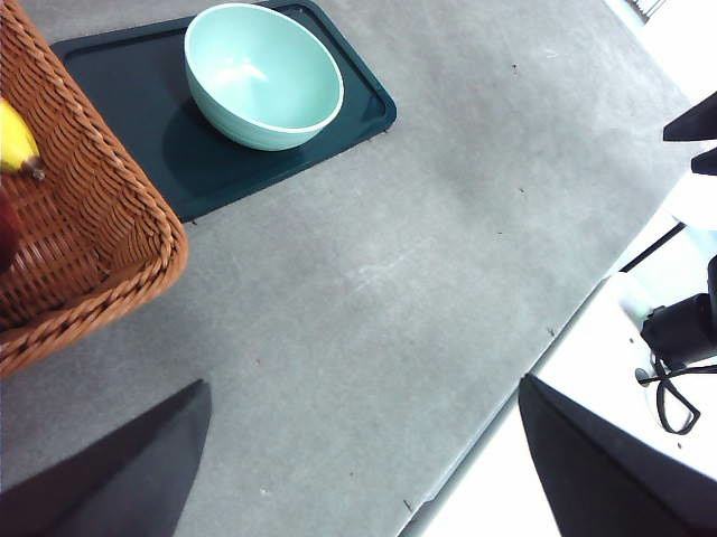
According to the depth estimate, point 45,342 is 24 cm from the camera.
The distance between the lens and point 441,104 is 55 cm.
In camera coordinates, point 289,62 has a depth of 43 cm.
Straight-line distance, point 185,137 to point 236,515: 27 cm.
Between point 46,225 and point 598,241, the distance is 52 cm.
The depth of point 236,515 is 30 cm.
